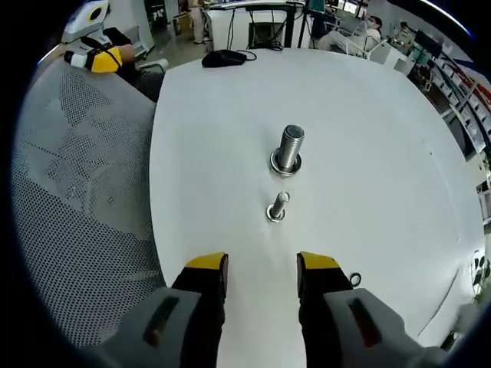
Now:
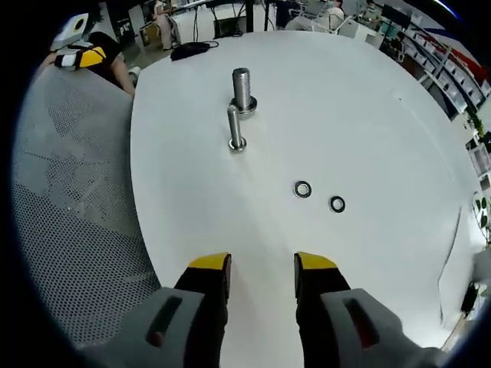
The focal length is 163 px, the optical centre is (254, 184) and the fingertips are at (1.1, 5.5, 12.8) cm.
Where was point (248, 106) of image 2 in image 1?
[292, 167]
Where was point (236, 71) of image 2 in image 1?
[289, 132]
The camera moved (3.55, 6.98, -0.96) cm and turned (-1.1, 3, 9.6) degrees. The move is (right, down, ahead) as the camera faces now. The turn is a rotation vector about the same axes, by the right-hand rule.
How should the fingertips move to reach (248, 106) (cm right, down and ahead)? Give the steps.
Same point in image 1: (292, 167)
Lens distortion: too large to triangulate
Depth ≈ 19.1 cm
Right of the camera ≈ -0.7 cm
Down from the camera ≈ -9.9 cm
From the fingertips = (right, down, depth) - fingertips = (-0.7, -9.9, 19.1) - (1.1, 5.5, 12.8) = (-1.8, -15.4, 6.3) cm
Between the fingers? no
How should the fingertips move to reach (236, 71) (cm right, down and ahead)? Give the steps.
Same point in image 1: (289, 132)
Lens distortion: too large to triangulate
Depth ≈ 14.6 cm
Right of the camera ≈ -1.9 cm
Down from the camera ≈ -12.3 cm
From the fingertips = (right, down, depth) - fingertips = (-1.9, -12.3, 14.6) - (1.1, 5.5, 12.8) = (-3.0, -17.8, 1.8) cm
Between the fingers? no
